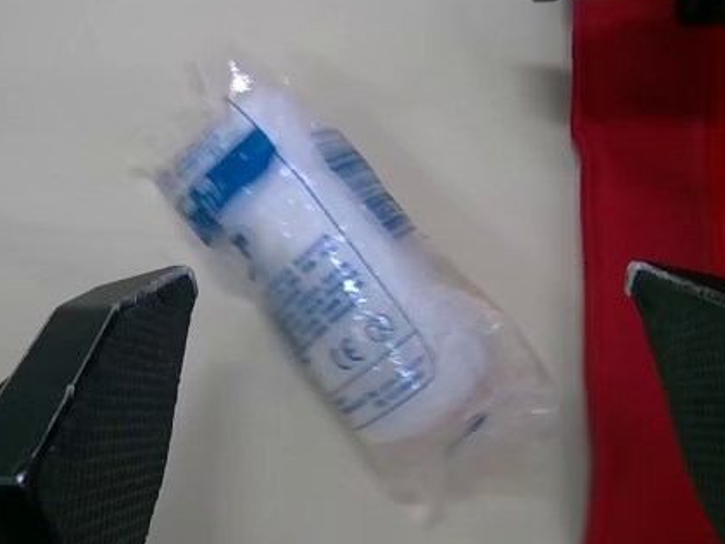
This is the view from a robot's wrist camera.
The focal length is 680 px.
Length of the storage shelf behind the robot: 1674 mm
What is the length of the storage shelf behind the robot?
1674 mm
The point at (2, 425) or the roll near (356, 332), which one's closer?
point at (2, 425)
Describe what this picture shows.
A white roll that looks like a bandage, sealed in clear plastic with blue printing, lies on a pale surface between two dark gripper fingers, with red fabric on the right.
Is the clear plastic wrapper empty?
No, there is a white roll inside the wrapper.
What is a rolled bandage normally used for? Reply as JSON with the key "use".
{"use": "wrapping and protecting wounds or injuries"}
